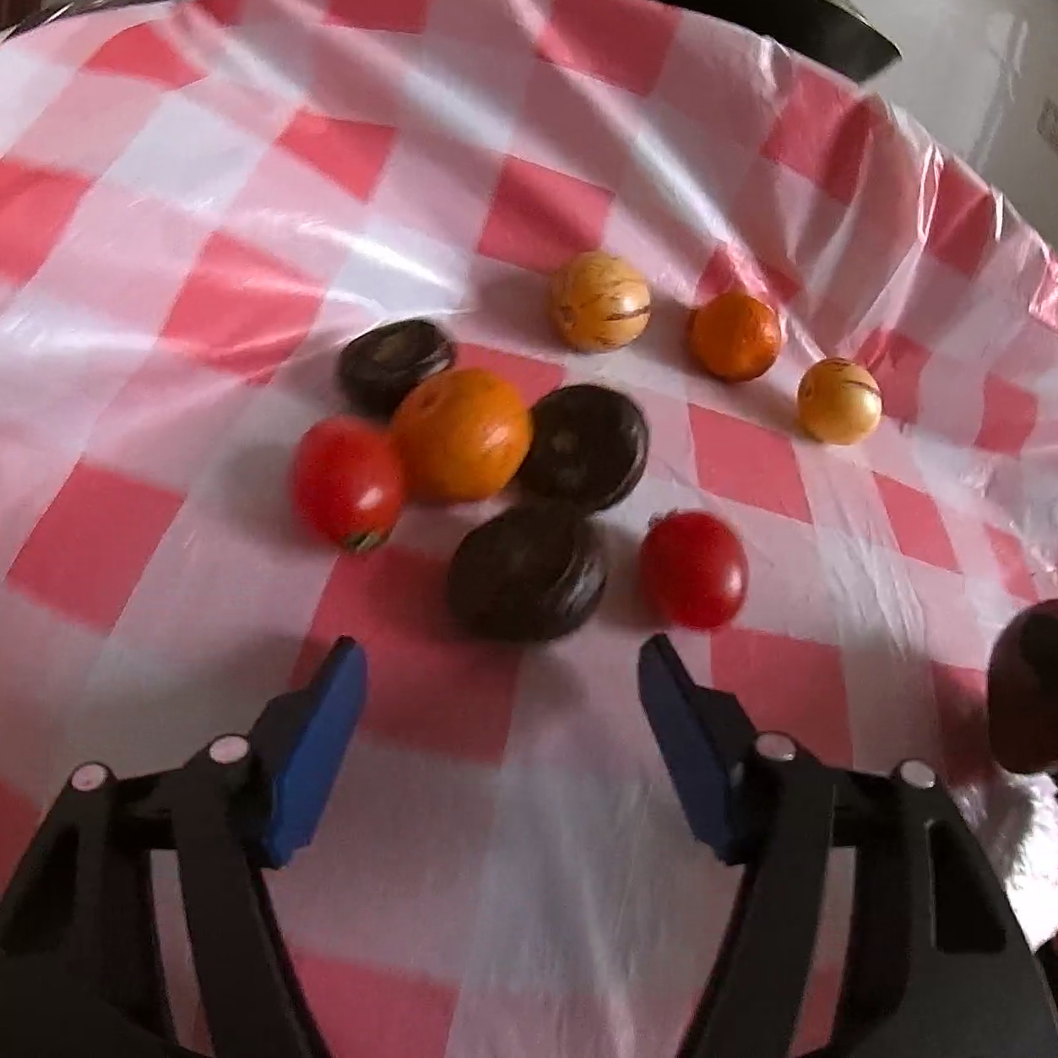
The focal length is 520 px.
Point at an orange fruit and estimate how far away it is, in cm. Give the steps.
Pixel: (462, 426)
Opposite edges: (442, 372), (486, 498)
Size in pixels = √((486 - 442)² + (498 - 372)²) = 133 px
Real size ≈ 3.8 cm
Depth = focal length × real size / size in pixels = 520 × 3.8 / 133 = 14.9 cm
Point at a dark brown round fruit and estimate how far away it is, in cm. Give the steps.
Pixel: (528, 575)
Opposite edges: (448, 572), (607, 572)
Size in pixels = 607 - 448 = 159 px
Real size ≈ 4.0 cm
Depth = focal length × real size / size in pixels = 520 × 4.0 / 159 = 13.1 cm
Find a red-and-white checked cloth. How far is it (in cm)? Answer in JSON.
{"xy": [110, 244], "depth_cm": 12.4}
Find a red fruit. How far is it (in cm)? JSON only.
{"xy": [691, 560], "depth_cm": 13.4}
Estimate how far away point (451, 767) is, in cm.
11.4
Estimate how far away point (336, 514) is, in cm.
12.7
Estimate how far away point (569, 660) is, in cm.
13.7
